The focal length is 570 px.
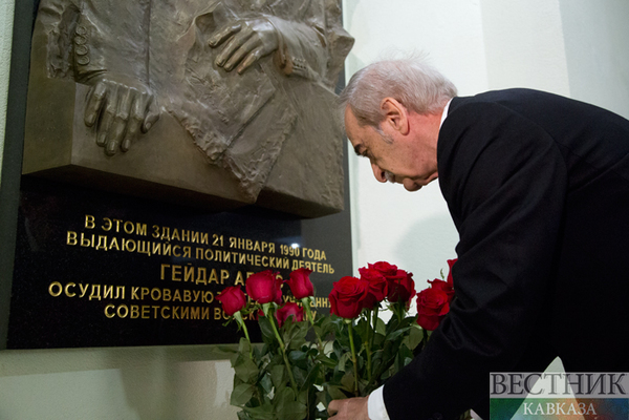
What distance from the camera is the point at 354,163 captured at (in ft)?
9.59

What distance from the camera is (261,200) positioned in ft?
6.57

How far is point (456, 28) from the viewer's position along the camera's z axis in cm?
296

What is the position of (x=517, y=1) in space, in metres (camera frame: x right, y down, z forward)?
(0.99, -1.02, 2.80)

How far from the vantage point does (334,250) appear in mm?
2428

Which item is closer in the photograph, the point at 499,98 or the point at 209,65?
the point at 499,98

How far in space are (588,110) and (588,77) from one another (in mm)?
1729

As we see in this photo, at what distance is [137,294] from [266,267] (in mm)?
545

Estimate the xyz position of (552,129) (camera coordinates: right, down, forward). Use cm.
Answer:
(45, -15, 107)

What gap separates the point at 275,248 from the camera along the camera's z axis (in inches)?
83.8

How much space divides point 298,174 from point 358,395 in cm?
100

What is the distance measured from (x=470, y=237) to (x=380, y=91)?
1.46ft

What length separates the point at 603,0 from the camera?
2.98 metres

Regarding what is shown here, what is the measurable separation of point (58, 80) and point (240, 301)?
743 millimetres

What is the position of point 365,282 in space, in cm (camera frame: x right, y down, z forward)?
(11, 16, 122)

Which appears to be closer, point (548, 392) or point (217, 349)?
point (217, 349)

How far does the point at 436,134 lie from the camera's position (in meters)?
1.28

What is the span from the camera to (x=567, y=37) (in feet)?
8.54

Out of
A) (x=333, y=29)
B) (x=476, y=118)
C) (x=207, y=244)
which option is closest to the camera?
(x=476, y=118)

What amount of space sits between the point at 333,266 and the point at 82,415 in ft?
3.79

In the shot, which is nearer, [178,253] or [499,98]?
[499,98]

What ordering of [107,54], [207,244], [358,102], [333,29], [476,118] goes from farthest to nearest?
[333,29], [207,244], [107,54], [358,102], [476,118]

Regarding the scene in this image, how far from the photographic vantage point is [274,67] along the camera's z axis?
204 centimetres
